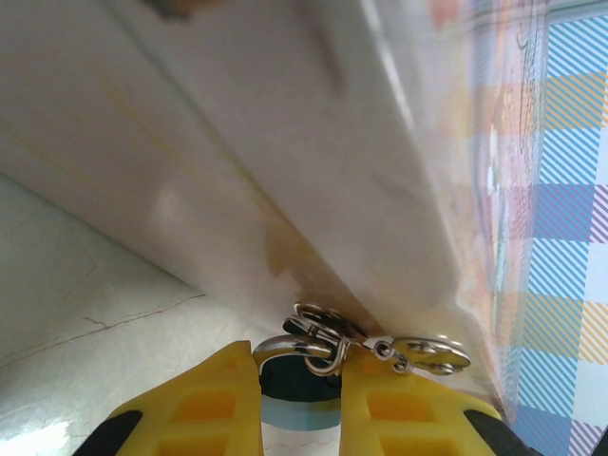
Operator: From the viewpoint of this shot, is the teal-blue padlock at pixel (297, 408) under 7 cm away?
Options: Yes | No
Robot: No
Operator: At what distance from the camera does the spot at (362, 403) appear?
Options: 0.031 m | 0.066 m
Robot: 0.066 m
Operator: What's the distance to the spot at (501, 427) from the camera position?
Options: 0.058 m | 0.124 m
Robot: 0.058 m
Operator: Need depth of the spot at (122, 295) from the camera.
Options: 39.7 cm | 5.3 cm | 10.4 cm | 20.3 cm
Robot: 10.4 cm
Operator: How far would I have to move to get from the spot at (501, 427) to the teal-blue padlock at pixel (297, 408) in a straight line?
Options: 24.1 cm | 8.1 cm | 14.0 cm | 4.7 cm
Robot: 4.7 cm
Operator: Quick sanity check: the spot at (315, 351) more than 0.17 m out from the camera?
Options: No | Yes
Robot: No
